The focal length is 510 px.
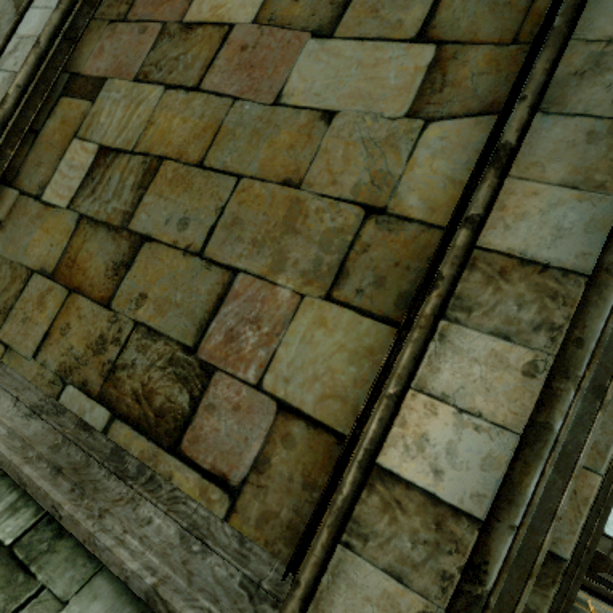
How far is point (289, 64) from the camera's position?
306cm

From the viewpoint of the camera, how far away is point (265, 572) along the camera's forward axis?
205cm

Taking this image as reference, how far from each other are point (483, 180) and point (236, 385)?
1.41 meters

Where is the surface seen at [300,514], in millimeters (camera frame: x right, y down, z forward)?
(-22, 872, 2092)

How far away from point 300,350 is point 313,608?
106 centimetres

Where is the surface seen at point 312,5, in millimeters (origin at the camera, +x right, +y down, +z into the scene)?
(35, -1767, 3154)

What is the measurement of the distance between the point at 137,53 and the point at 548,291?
3326mm

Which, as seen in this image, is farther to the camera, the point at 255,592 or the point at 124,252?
the point at 124,252

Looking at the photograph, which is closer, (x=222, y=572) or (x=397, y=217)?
(x=222, y=572)

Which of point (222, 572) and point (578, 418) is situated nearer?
point (578, 418)

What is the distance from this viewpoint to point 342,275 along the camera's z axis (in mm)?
2414

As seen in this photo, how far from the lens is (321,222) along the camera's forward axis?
257 centimetres

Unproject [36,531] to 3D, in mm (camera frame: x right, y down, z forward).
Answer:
(-1209, 1015, 2237)

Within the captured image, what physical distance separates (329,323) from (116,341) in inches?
51.3

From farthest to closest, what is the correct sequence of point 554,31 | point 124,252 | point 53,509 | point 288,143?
point 124,252 > point 288,143 > point 53,509 > point 554,31

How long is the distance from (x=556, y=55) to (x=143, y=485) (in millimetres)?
2612

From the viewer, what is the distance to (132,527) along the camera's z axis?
7.33 ft

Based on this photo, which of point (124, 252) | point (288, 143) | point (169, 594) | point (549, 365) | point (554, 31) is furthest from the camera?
point (124, 252)

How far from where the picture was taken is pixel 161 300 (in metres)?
2.85

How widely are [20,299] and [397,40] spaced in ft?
9.15

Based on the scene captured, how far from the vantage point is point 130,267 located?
3.05m

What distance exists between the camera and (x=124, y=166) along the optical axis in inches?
134

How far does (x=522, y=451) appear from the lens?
1.67 m
